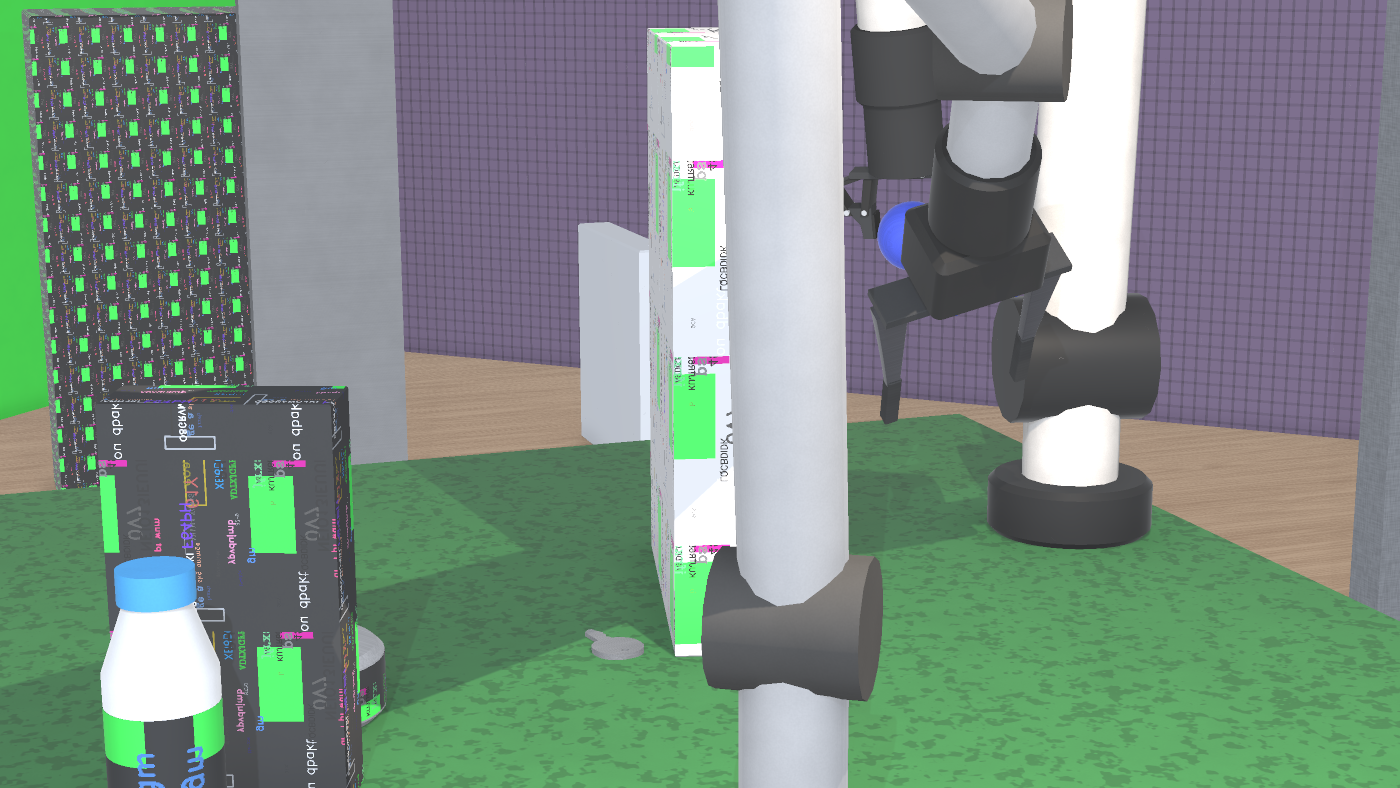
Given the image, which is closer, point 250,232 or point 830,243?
point 830,243

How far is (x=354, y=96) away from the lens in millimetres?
3203

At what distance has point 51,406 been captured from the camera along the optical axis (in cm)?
381.8

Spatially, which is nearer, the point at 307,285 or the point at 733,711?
the point at 733,711

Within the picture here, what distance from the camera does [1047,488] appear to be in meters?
1.298

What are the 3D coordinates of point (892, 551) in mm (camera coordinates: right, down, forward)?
(117, 96, 1290)

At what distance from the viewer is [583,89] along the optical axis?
15.911 ft

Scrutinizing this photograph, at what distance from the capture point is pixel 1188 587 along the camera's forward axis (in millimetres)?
1217

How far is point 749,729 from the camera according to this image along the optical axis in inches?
30.59

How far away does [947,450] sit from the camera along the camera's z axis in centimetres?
154.0

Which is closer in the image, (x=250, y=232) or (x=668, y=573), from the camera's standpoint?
(x=668, y=573)

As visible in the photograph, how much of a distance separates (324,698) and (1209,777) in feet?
1.281

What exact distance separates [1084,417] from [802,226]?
622 millimetres

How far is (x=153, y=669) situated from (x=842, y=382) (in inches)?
11.11

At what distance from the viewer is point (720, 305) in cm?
106.5

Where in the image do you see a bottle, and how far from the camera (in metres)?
(161,683), 0.797 metres

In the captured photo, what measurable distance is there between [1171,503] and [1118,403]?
2.580 meters

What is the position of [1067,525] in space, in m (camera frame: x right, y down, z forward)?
(0.223, 0.080, 1.286)
